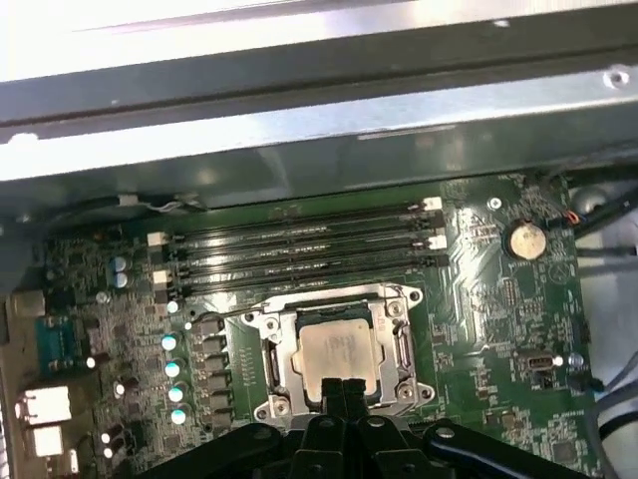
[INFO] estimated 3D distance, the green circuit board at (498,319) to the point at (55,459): 25.4 cm
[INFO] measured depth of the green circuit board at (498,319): 22.4 cm
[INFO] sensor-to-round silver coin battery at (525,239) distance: 21.9 cm
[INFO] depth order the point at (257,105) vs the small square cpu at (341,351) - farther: The small square cpu at (341,351)
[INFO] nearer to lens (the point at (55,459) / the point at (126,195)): The point at (126,195)
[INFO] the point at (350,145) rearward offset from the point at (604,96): 5.2 cm
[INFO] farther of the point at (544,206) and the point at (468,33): The point at (544,206)
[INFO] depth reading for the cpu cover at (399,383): 21.9 cm
